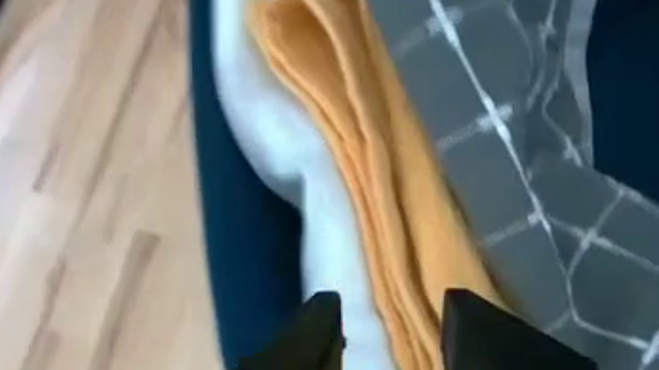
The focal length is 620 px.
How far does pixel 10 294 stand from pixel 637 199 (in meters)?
0.358

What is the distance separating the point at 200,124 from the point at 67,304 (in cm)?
19.4

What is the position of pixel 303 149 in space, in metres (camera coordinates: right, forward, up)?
(-0.009, 0.223, 0.012)

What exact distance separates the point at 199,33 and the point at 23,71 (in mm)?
275

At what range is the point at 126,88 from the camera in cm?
43.4

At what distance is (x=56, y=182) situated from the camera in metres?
0.414

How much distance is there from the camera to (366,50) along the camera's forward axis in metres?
0.225

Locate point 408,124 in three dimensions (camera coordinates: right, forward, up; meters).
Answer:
(0.027, 0.216, 0.021)

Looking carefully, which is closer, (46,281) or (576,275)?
(576,275)

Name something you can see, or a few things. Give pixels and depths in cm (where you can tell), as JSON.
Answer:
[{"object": "white towel", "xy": [341, 279]}, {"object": "gray white-checked towel", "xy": [564, 155], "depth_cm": 23.2}, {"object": "folded yellow towel", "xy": [376, 172], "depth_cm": 21.2}]

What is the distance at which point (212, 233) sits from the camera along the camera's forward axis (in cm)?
22.5

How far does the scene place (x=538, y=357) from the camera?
0.076m

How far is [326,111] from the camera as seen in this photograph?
220mm

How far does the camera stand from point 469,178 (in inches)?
8.03

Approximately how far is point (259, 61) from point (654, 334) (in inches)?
6.61

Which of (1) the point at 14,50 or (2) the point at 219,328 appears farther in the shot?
(1) the point at 14,50

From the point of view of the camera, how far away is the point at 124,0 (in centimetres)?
47.3

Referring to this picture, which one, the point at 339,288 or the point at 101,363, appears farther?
the point at 101,363
